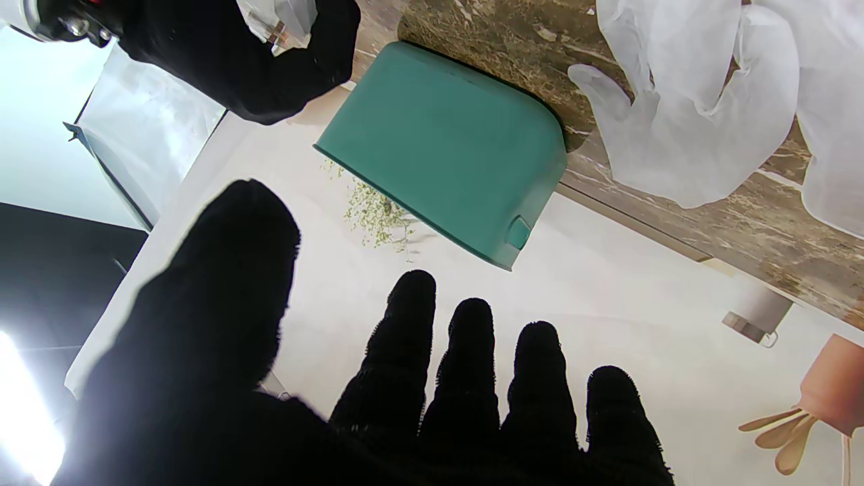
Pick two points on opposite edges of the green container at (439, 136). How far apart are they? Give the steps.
Real size ≈ 14.5 cm
Edge pixels: (409, 212), (495, 79)
Size in the image = √((495 − 409)² + (212 − 79)²) = 158 px
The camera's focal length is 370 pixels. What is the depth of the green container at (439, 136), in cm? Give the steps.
Distance from the camera = focal length × real size ÷ size in the image = 370 × 14.5 ÷ 158 = 34.0 cm
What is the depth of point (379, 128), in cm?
36.8
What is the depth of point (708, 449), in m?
0.472
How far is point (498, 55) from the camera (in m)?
0.303
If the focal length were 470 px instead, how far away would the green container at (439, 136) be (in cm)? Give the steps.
Distance from the camera = focal length × real size ÷ size in the image = 470 × 14.5 ÷ 158 = 43.1 cm
